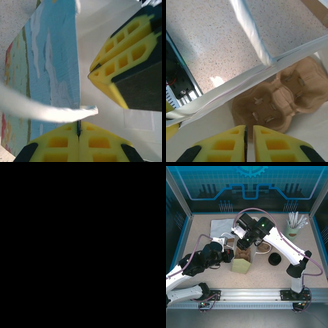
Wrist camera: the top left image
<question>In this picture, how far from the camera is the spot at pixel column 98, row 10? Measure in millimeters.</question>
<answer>Roughly 196 mm from the viewpoint.</answer>
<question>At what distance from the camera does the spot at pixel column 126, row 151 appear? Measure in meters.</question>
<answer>The depth is 0.06 m.</answer>
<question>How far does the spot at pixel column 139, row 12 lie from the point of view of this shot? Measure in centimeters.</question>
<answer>Looks like 10 cm.</answer>
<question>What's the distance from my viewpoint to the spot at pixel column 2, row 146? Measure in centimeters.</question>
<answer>It's roughly 28 cm from the lens.</answer>
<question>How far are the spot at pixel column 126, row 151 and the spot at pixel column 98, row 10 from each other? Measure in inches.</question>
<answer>About 8 in apart.</answer>
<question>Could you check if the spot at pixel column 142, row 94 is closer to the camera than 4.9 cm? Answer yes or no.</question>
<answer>No</answer>
